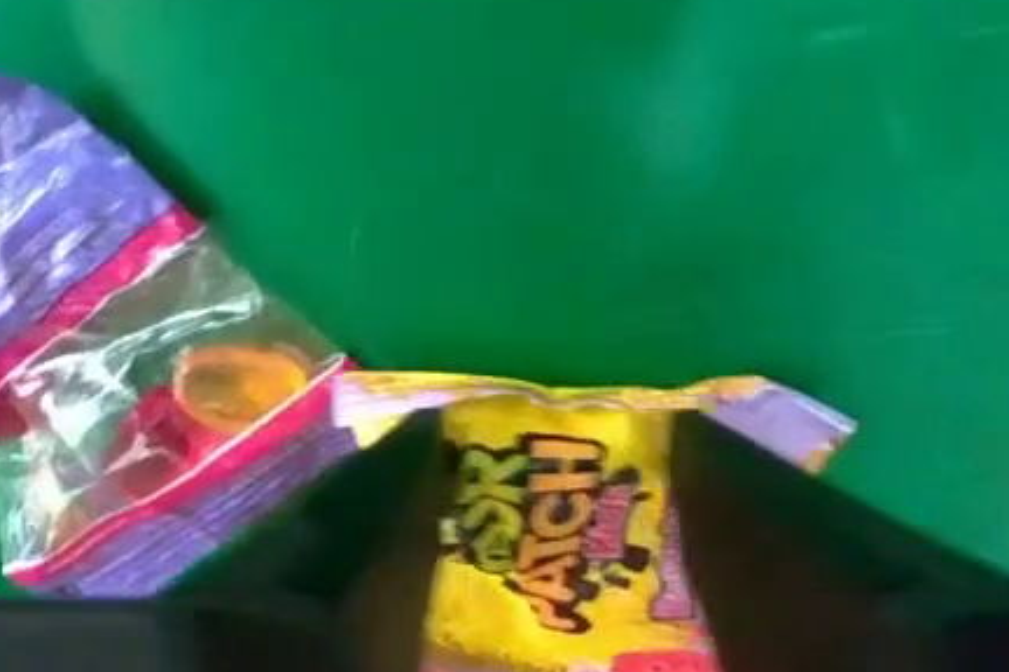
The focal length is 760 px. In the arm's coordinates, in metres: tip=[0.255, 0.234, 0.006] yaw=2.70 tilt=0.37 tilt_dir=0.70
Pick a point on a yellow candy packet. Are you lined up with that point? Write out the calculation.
Yellow candy packet: at (564, 621)
Going straight down, the gripper lands at: (568, 448)
Offset right in the image: about 0.002 m
Offset up in the image: about -0.021 m
Image right, in the arm's axes = (cos(yaw), sin(yaw)) = (cos(2.70), sin(2.70)) = (-0.904, 0.427)
Image up, in the arm's axes = (-sin(yaw), cos(yaw)) = (-0.427, -0.904)
Move = offset right * image right + offset up * image up = 0.002 * (-0.904, 0.427) + (-0.021) * (-0.427, -0.904) = (0.007, 0.020) m
New position = tip + move = (0.255, 0.234) + (0.007, 0.020) = (0.262, 0.254) m
Distance to move = sqrt(0.007^2 + 0.020^2) = 0.021 m
Lined up (within 0.02 m)? 0.021 >= 0.02, so no
